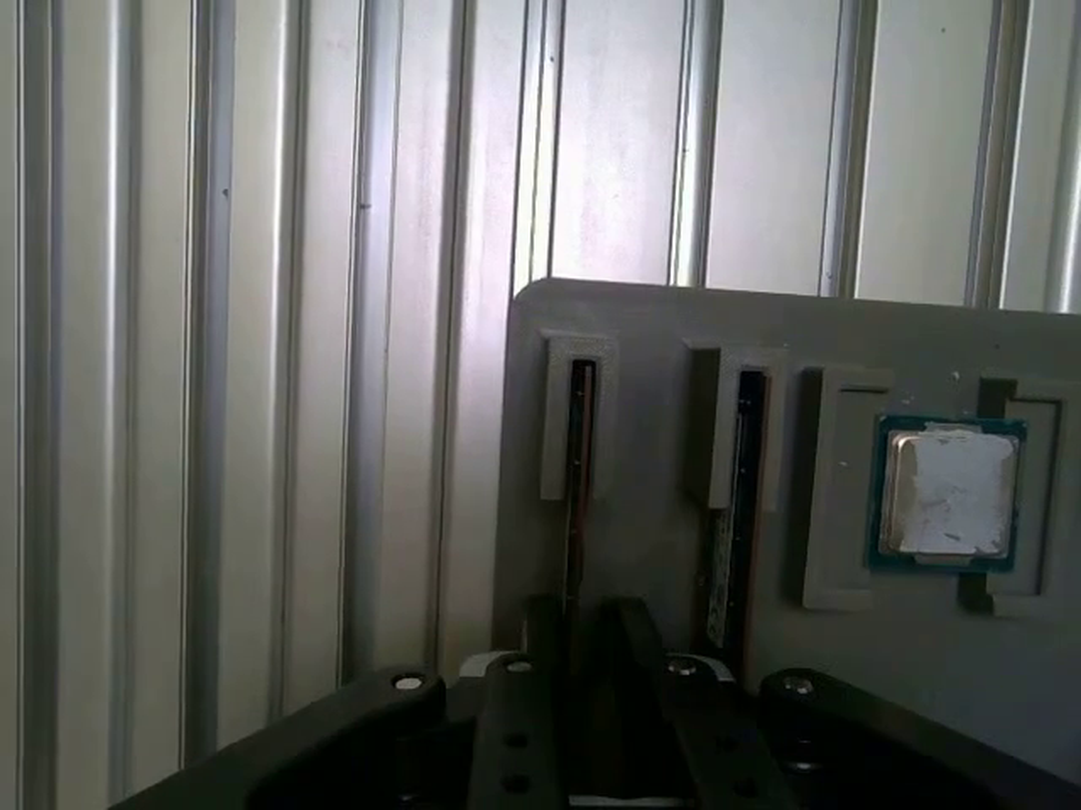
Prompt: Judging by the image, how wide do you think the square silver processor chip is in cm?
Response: Roughly 3.2 centimetres

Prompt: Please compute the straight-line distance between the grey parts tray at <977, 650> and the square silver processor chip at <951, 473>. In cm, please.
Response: Roughly 5.1 centimetres

